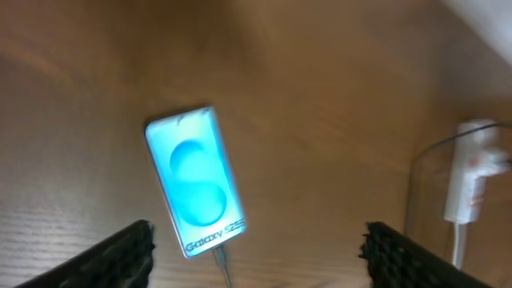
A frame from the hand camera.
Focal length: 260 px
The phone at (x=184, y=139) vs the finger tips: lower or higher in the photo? In the photo, the phone at (x=184, y=139) appears higher than the finger tips.
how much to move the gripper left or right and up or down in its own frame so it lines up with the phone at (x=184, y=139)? Shift 7.4 cm to the left and 3.9 cm down.
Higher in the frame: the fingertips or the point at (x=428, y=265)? In the frame, the fingertips appear higher than the point at (x=428, y=265).
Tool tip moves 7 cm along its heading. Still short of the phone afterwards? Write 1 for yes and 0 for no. 1
